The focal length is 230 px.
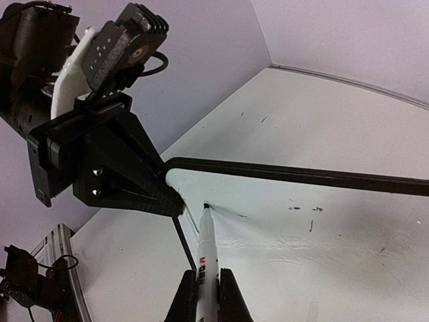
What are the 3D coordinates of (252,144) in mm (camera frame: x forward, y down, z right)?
(441, -32, 83)

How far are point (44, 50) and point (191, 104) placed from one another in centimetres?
43.8

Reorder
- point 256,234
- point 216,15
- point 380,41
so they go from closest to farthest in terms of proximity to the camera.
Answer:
point 256,234
point 380,41
point 216,15

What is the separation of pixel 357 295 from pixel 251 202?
21.2cm

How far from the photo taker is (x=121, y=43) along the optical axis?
103 millimetres

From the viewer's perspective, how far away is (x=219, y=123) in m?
0.535

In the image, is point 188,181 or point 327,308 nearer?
point 188,181

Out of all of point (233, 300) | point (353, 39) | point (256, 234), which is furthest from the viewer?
point (353, 39)

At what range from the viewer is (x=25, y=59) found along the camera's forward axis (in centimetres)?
13.5

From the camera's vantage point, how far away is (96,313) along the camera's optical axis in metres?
0.317

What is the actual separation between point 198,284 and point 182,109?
506 mm

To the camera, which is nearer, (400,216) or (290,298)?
(400,216)

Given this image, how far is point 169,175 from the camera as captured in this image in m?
0.152

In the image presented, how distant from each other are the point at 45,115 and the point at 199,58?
448mm

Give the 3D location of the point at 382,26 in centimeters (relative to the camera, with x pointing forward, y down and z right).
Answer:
(31.2, -26.8, 34.2)

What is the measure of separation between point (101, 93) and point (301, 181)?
0.122m

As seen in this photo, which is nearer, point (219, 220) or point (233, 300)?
point (233, 300)

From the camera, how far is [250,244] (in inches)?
5.85

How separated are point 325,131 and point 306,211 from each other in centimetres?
33.0

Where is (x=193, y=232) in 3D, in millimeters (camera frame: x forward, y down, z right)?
(173, 55, -13)

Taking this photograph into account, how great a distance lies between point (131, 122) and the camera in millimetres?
167

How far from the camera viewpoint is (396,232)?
86 millimetres

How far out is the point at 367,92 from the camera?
15.81 inches
